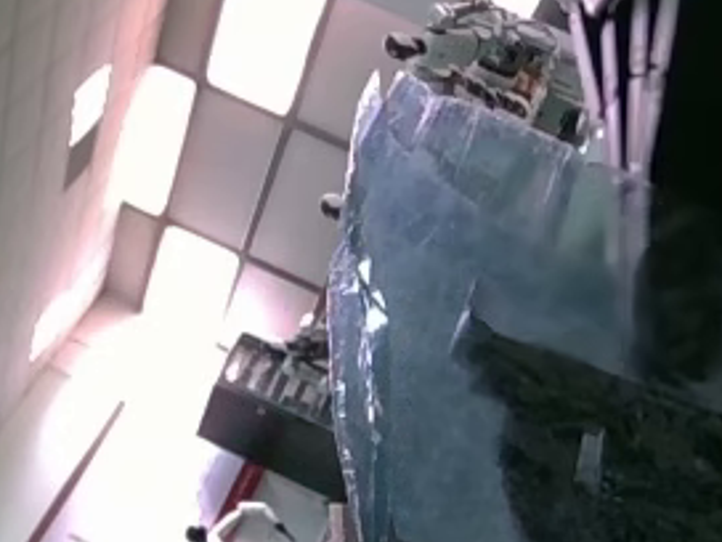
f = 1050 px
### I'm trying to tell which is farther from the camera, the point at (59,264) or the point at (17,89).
point at (59,264)

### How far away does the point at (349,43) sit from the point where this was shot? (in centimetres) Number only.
855

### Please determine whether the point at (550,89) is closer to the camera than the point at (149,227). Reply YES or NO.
YES

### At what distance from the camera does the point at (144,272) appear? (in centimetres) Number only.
1043

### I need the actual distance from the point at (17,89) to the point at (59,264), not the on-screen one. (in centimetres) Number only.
264

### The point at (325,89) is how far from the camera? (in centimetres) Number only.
883

